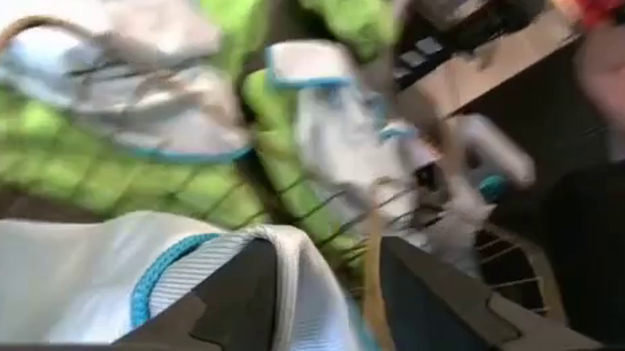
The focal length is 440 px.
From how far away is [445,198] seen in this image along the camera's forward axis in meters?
0.491

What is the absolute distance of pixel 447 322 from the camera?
0.070 meters

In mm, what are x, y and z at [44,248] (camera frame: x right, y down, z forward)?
(-146, 40, 227)

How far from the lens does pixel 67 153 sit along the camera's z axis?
26.5 cm

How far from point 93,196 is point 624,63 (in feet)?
2.967

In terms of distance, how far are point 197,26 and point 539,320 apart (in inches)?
12.89

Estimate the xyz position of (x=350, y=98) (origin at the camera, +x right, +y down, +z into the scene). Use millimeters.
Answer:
(37, -76, 430)

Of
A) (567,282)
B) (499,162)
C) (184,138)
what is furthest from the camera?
(499,162)

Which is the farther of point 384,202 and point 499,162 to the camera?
point 499,162

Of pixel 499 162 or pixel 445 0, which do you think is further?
pixel 499 162

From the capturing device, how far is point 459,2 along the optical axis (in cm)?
86.9

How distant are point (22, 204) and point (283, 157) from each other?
205mm

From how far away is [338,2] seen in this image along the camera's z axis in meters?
0.561

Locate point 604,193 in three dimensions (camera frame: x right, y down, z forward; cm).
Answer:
(51.7, 3.2, 79.4)

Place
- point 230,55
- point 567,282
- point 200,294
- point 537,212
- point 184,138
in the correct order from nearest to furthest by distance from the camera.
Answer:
point 200,294
point 184,138
point 230,55
point 567,282
point 537,212

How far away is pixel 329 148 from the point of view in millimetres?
402

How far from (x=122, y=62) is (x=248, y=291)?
0.256 meters

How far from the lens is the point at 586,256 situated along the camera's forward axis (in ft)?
2.518

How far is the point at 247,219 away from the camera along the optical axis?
0.327 meters

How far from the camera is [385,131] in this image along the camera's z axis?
47.3 centimetres

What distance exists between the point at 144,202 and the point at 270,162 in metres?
0.128

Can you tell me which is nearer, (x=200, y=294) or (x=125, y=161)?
(x=200, y=294)
